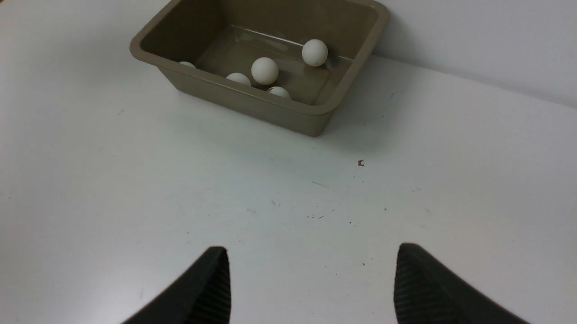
Does the table tennis ball located at 265,69 stretch wider than 1.6 centimetres? Answer yes or no. -> Yes
How far is the table tennis ball located at 265,69 from me, looking through this camera? -> 58.9 centimetres
